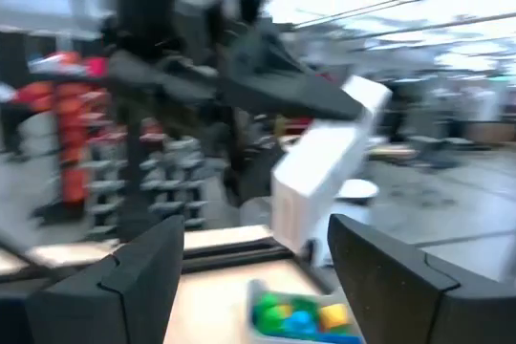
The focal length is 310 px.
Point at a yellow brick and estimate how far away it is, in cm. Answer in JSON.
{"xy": [333, 313], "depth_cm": 49.5}
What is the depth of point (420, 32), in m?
4.486
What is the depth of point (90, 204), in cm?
223.6
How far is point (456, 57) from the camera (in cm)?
448.3
